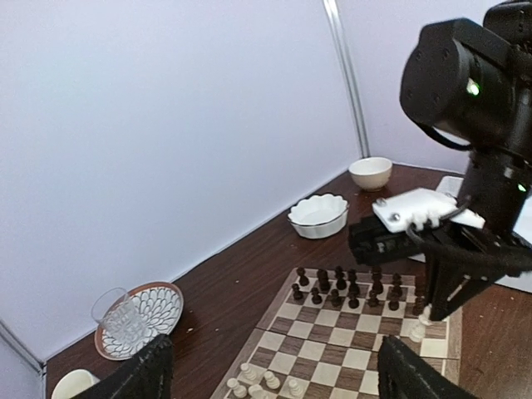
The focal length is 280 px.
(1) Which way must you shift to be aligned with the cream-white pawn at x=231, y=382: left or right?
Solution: left
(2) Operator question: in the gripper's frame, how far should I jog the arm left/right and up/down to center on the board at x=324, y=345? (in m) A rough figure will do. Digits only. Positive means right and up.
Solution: (0.06, -0.22)
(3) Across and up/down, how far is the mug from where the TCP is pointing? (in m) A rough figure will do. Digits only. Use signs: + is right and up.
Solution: (-0.29, -0.27)
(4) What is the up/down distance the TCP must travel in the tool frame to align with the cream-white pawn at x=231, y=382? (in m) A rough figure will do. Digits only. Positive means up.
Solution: -0.22
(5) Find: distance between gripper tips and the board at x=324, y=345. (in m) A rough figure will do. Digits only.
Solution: 0.28
